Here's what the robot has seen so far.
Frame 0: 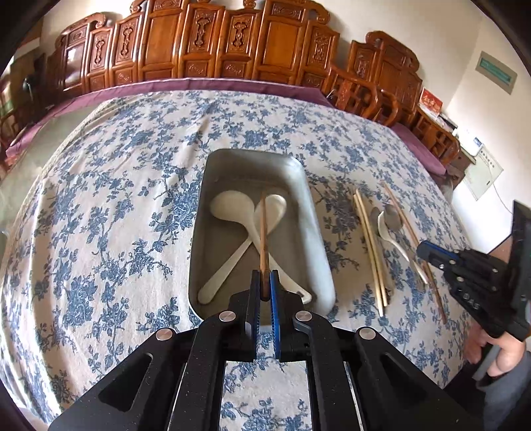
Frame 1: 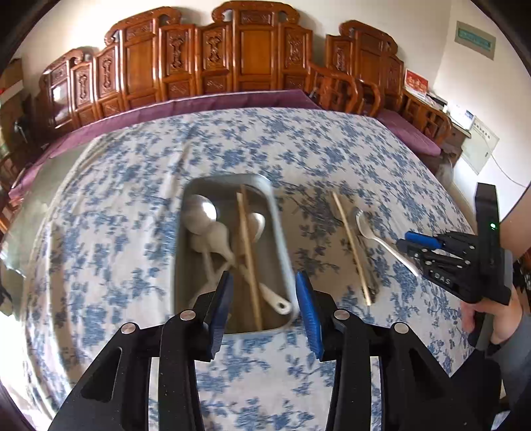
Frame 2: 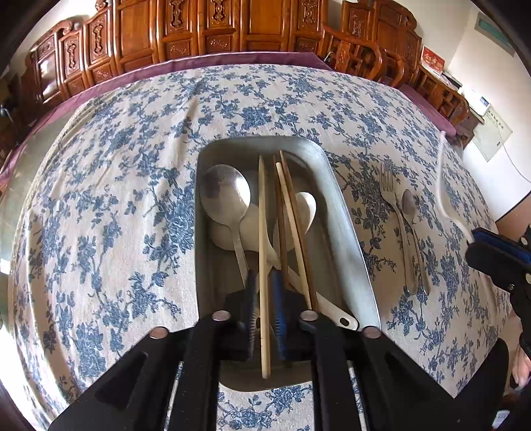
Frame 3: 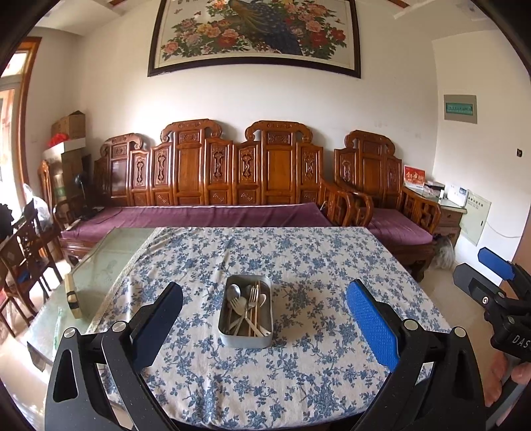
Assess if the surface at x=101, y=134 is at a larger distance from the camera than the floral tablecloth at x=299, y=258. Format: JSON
{"estimate": true}
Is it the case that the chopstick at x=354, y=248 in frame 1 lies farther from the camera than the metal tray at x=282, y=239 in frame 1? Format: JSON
{"estimate": true}
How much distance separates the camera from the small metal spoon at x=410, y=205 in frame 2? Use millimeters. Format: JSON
{"estimate_mm": 240}
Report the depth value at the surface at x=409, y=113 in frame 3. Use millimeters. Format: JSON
{"estimate_mm": 1378}
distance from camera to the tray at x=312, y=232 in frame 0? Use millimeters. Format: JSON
{"estimate_mm": 212}
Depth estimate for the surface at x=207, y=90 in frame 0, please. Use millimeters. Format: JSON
{"estimate_mm": 492}
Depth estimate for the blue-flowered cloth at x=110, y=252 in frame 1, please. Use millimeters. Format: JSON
{"estimate_mm": 247}
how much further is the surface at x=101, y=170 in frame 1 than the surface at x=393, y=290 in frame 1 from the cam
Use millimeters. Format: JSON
{"estimate_mm": 121}
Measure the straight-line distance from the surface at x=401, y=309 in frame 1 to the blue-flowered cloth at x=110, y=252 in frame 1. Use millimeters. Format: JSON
{"estimate_mm": 441}
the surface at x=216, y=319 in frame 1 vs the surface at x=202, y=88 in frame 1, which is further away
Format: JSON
{"estimate": "surface at x=202, y=88 in frame 1"}
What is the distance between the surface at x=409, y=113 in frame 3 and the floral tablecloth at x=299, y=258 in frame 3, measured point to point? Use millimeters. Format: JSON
{"estimate_mm": 1868}
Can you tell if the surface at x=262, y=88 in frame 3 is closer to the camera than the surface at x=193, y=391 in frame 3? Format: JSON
{"estimate": false}
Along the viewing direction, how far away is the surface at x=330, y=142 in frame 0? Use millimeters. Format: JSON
{"estimate_mm": 428}
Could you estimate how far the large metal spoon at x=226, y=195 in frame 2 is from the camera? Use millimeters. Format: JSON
{"estimate_mm": 165}
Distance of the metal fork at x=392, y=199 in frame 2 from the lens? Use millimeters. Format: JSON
{"estimate_mm": 241}
